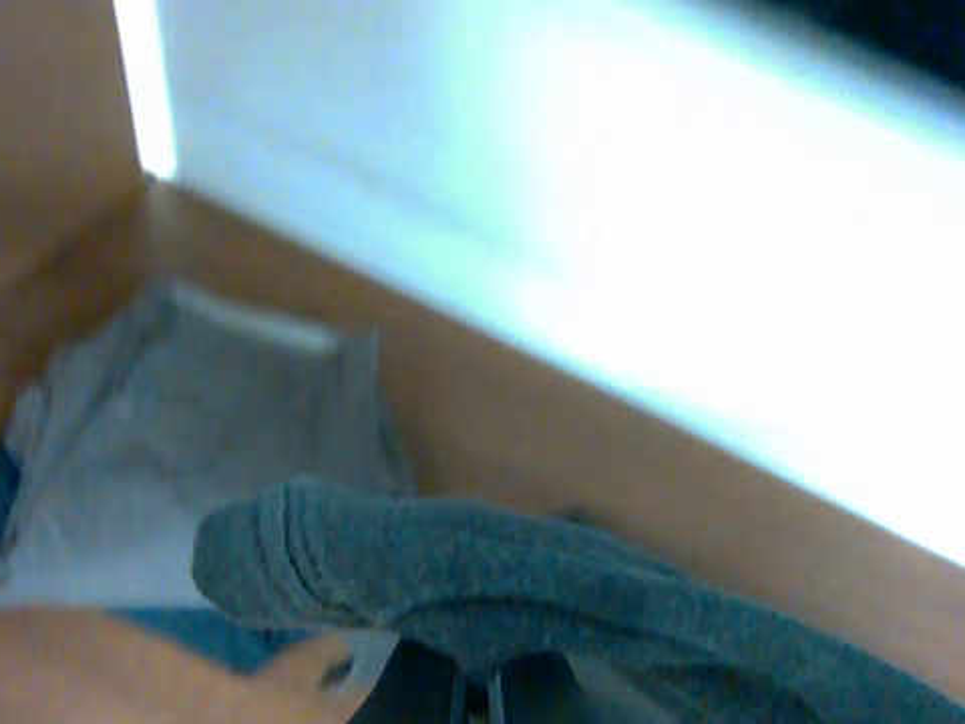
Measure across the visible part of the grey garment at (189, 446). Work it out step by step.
Physical span ≈ 31.5 cm
Opposite edges: (9, 446), (397, 446)
Span in pixels = 397 - 9 = 388 px
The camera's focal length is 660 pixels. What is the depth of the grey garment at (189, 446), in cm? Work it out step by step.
Depth = focal length × physical span / span in pixels = 660 × 31.5 / 388 = 53.6 cm
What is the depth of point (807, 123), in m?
0.478
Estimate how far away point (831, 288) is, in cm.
56.4
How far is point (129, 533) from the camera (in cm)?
48.4
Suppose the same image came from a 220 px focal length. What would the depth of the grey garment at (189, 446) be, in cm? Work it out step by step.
Depth = focal length × physical span / span in pixels = 220 × 31.5 / 388 = 17.9 cm
